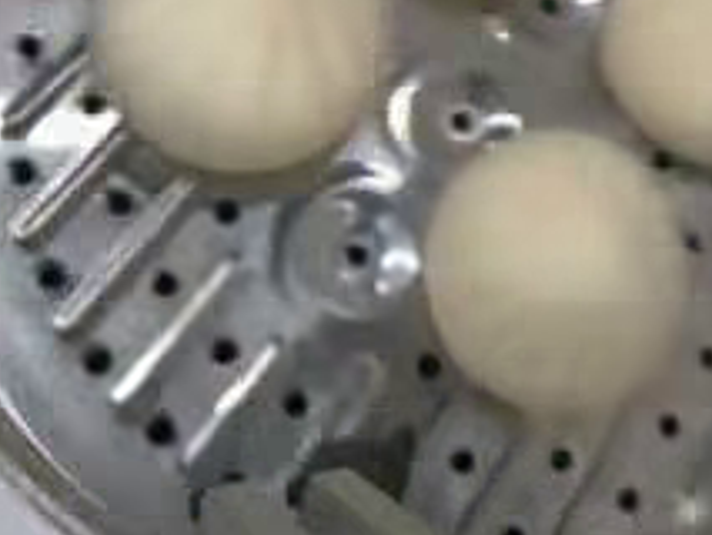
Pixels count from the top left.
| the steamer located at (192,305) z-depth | 0.301m. |
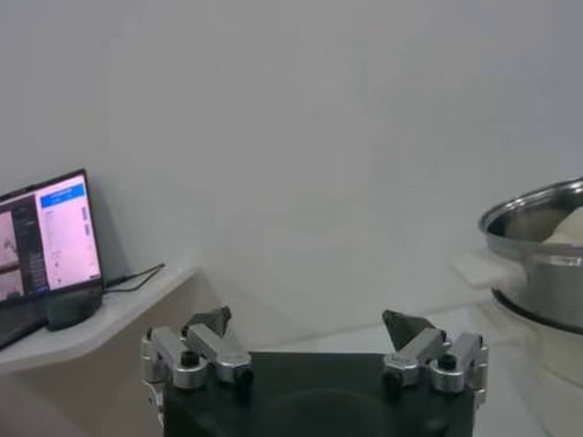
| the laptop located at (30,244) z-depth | 0.837m. |
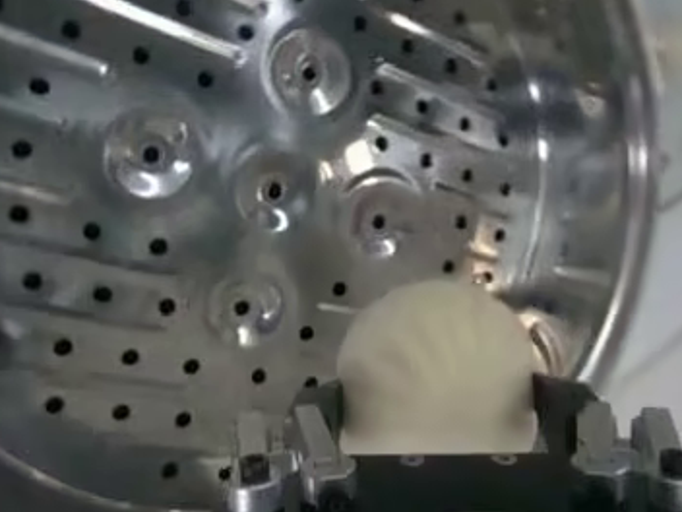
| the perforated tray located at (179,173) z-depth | 0.261m. |
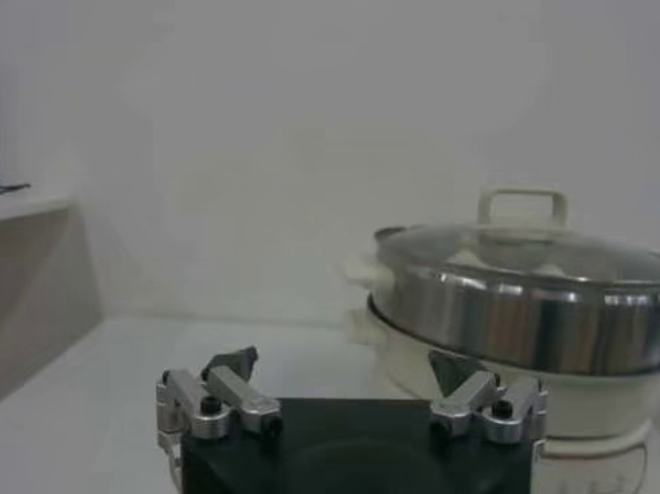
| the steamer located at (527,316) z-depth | 0.319m. |
